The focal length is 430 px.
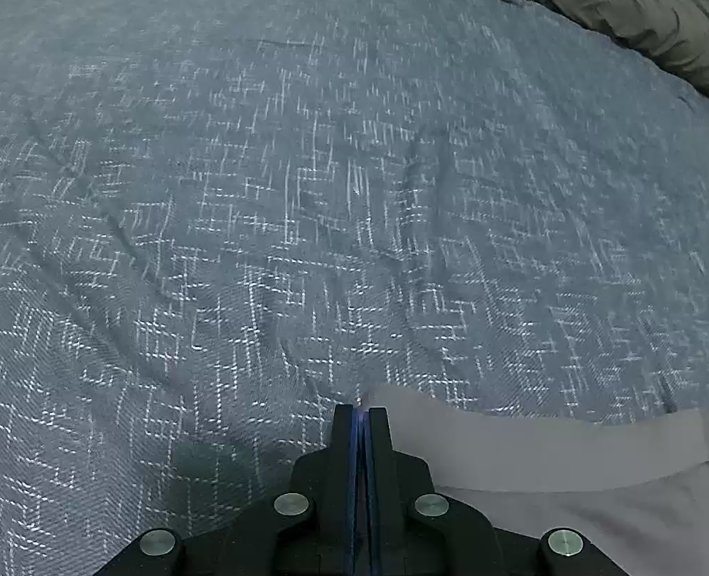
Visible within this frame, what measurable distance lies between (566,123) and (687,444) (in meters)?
0.268

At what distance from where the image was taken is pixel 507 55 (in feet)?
1.209

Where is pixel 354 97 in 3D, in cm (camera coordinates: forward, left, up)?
(23.9, 0.0, 11.3)

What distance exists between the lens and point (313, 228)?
0.574 feet

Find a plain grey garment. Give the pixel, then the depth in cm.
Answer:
(623, 499), 14.3 cm

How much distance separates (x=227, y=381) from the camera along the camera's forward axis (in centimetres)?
13.1

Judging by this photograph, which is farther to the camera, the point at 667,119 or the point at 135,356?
the point at 667,119

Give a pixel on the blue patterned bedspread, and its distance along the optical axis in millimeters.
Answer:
(216,218), 166 millimeters

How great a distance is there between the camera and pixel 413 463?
0.303ft

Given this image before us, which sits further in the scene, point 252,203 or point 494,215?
point 494,215

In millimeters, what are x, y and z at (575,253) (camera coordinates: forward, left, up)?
(214, -121, 20)

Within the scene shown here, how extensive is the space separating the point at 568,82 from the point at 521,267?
322 mm

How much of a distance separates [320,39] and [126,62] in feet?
0.449

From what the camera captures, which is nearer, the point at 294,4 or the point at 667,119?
the point at 294,4

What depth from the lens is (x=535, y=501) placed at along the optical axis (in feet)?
0.446

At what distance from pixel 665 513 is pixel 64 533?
23.8cm

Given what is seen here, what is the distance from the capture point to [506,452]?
0.471 ft

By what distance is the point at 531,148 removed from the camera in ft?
0.870

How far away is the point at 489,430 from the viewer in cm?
14.6
